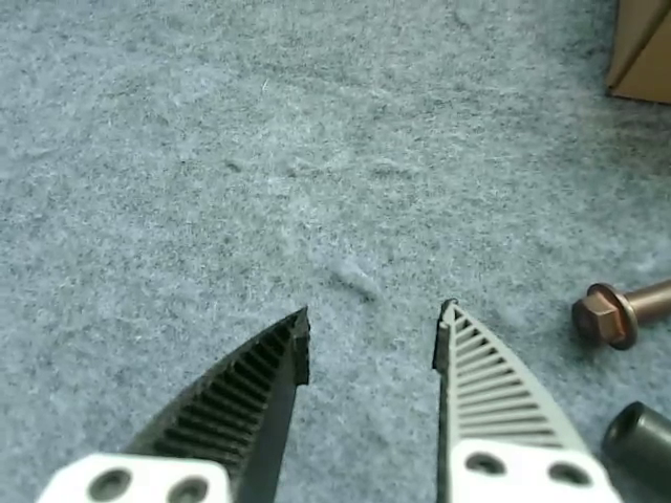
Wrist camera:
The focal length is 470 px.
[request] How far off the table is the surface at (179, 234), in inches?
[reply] approximately 0.0 in
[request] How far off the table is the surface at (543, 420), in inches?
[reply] approximately 2.5 in
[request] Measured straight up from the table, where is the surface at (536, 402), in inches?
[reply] approximately 2.4 in
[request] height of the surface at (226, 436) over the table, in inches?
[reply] approximately 2.8 in
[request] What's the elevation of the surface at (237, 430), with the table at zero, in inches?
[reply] approximately 2.7 in
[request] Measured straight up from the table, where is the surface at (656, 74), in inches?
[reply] approximately 0.7 in
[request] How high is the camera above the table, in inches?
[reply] approximately 6.2 in
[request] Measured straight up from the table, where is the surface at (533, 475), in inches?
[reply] approximately 3.0 in
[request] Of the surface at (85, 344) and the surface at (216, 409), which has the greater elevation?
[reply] the surface at (216, 409)
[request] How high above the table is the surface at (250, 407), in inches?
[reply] approximately 2.5 in
